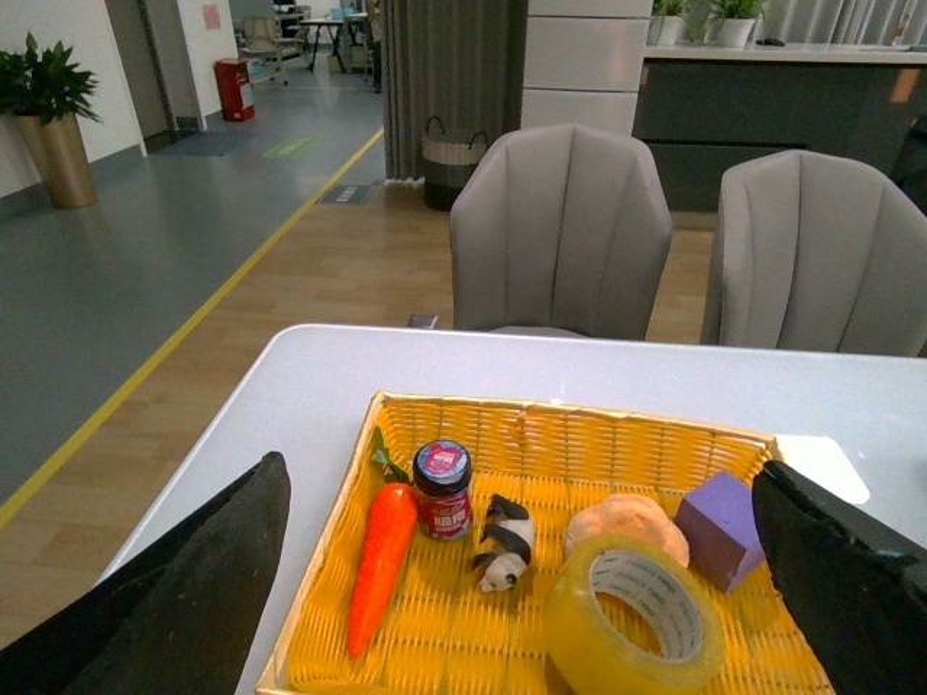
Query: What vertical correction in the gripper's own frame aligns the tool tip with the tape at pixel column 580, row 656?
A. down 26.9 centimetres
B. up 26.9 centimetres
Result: A. down 26.9 centimetres
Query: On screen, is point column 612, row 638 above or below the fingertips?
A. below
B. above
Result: A. below
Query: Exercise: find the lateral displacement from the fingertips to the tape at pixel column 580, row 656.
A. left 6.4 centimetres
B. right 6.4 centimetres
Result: B. right 6.4 centimetres
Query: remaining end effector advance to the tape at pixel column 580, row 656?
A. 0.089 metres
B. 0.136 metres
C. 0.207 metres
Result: B. 0.136 metres
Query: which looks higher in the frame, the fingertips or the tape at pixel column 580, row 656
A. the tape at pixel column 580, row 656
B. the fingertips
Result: B. the fingertips
